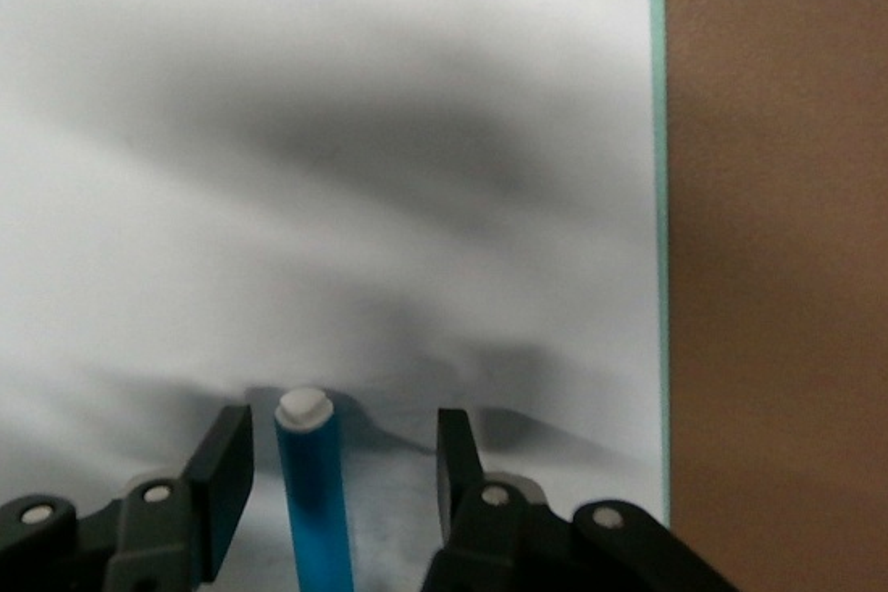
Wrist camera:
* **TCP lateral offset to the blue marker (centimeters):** left: 1
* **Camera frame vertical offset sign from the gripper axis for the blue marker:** down
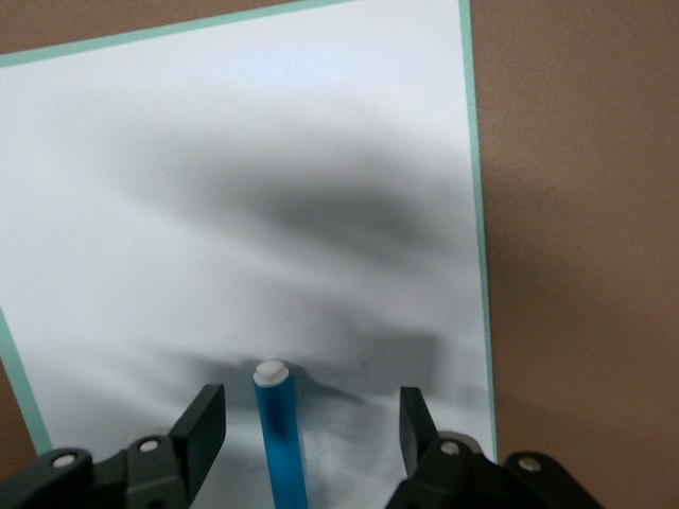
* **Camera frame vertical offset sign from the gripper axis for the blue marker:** down
